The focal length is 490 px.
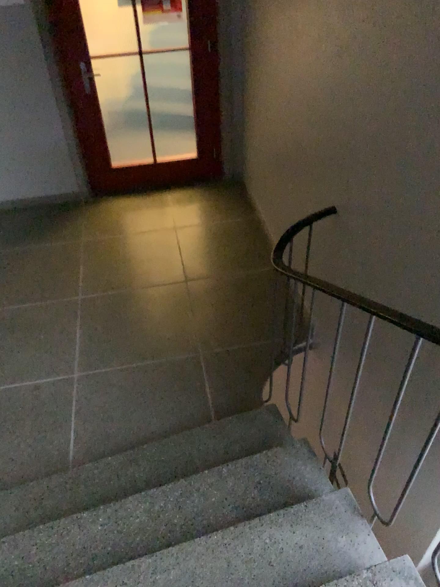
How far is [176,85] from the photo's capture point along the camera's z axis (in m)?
3.88

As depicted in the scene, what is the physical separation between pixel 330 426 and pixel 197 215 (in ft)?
6.54

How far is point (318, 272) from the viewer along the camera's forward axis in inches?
99.1

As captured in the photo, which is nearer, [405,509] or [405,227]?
[405,227]

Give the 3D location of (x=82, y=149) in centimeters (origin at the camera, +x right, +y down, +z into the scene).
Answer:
(-113, -114, 404)

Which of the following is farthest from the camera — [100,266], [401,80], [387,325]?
[100,266]

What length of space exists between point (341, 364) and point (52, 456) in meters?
1.51

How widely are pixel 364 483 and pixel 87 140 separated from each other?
324cm

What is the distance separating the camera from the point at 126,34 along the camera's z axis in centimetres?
360

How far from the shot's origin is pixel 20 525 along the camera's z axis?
2012mm

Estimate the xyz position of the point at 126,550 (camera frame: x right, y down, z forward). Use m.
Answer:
(-0.34, 0.95, 1.77)

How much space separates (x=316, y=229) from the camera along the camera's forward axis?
2514 millimetres

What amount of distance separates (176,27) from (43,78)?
41.6 inches

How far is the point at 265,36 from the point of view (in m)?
3.13

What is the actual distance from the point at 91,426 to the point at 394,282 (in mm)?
1667

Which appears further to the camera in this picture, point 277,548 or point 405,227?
point 405,227

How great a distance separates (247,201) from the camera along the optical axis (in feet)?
13.4

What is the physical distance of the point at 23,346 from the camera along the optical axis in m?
2.97

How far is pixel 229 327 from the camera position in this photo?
3027 mm

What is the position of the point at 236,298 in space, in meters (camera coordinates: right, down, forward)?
(0.11, 0.07, 3.23)

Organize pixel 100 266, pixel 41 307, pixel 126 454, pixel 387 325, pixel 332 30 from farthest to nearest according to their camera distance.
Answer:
pixel 100 266 > pixel 41 307 > pixel 126 454 > pixel 332 30 > pixel 387 325

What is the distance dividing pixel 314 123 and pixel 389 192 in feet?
2.37

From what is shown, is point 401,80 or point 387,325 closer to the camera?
point 401,80
